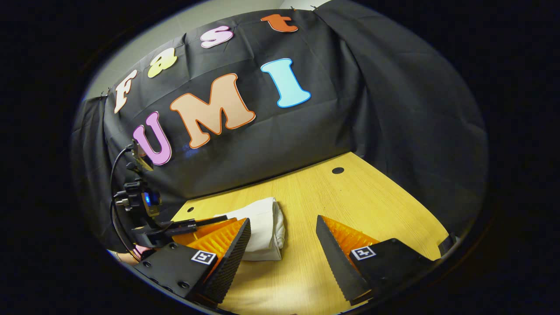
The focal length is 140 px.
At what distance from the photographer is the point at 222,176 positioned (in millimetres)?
673

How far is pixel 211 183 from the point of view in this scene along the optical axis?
68.5 cm

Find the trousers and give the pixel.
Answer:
(264, 229)

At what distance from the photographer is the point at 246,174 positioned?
2.242ft

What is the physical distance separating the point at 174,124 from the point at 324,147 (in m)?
0.75

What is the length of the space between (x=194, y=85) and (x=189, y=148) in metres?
0.35

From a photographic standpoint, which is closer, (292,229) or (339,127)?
(292,229)

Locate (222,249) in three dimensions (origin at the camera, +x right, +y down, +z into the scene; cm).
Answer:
(-4.6, 7.8, 8.2)

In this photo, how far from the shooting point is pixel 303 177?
0.62m

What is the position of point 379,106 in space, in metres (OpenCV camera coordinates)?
(0.545, -0.343, 0.575)

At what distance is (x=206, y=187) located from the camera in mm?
692

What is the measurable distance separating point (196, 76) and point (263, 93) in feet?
1.14

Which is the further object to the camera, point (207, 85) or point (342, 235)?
point (207, 85)

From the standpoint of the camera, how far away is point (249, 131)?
59.8cm

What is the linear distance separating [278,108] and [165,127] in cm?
58.3

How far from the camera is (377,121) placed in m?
0.62

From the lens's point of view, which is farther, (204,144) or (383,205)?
(204,144)

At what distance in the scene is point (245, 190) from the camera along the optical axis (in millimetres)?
691
